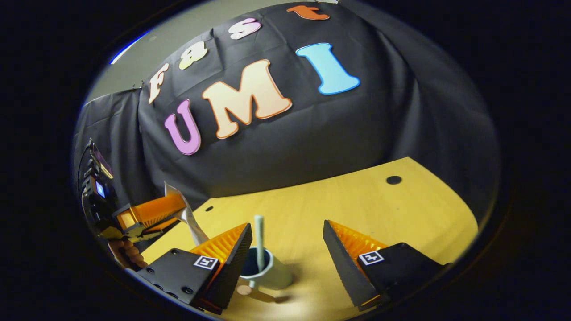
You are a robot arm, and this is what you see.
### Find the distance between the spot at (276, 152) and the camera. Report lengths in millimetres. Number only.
588

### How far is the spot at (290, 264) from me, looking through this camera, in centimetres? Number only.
21.3

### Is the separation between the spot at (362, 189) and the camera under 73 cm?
Yes

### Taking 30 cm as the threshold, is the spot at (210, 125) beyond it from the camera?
Yes

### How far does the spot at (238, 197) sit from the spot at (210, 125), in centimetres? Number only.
42.7

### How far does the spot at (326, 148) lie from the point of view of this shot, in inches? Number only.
21.1

